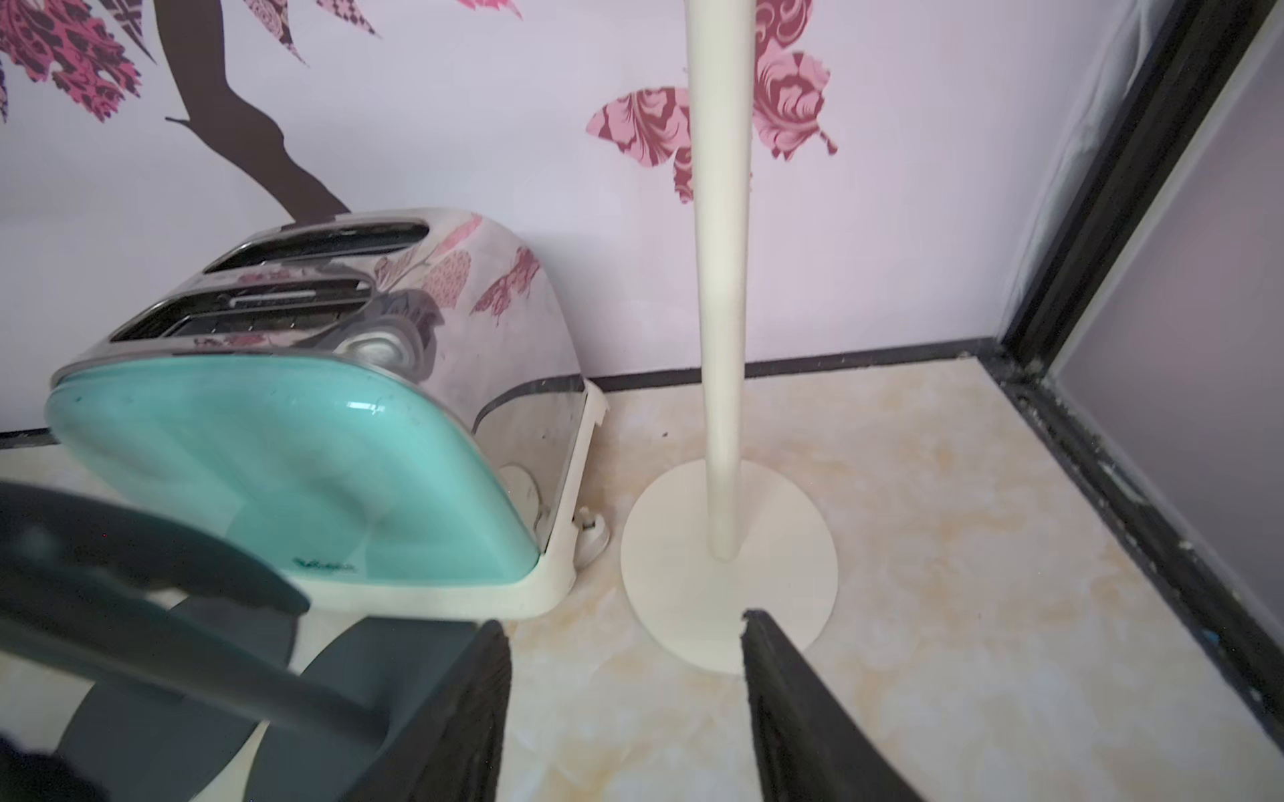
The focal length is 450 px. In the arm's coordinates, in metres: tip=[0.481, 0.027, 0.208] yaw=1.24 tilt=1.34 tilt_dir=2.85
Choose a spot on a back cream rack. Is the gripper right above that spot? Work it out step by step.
Back cream rack: at (722, 279)
Going straight down, the gripper lands: below the picture
Offset right in the picture ≈ 0.038 m
Offset up in the picture ≈ 0.115 m
Picture right, in the arm's axes = (cos(yaw), sin(yaw)) = (cos(1.24), sin(1.24)) = (0.325, 0.946)
Picture up, in the arm's axes = (-sin(yaw), cos(yaw)) = (-0.946, 0.325)
Move = offset right · picture right + offset up · picture up = 0.038 · (0.325, 0.946) + 0.115 · (-0.946, 0.325) = (-0.096, 0.073) m
Goal = tip + move = (0.481, 0.027) + (-0.096, 0.073) = (0.385, 0.100) m
Distance to move = √((-0.096)² + 0.073²) = 0.121 m
Lined up (within 0.02 m)? 0.121 ≥ 0.02, so no
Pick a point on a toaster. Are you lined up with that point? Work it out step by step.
Toaster: at (313, 451)
Going straight down, the gripper lands: below the picture
Offset right in the picture ≈ -0.148 m
Offset up in the picture ≈ 0.096 m
Picture right, in the arm's axes = (cos(yaw), sin(yaw)) = (cos(1.24), sin(1.24)) = (0.325, 0.946)
Picture up, in the arm's axes = (-sin(yaw), cos(yaw)) = (-0.946, 0.325)
Move = offset right · picture right + offset up · picture up = -0.148 · (0.325, 0.946) + 0.096 · (-0.946, 0.325) = (-0.139, -0.109) m
Goal = tip + move = (0.481, 0.027) + (-0.139, -0.109) = (0.342, -0.082) m
Distance to move = √((-0.139)² + (-0.109)²) = 0.177 m
Lined up (within 0.02 m)? 0.177 ≥ 0.02, so no
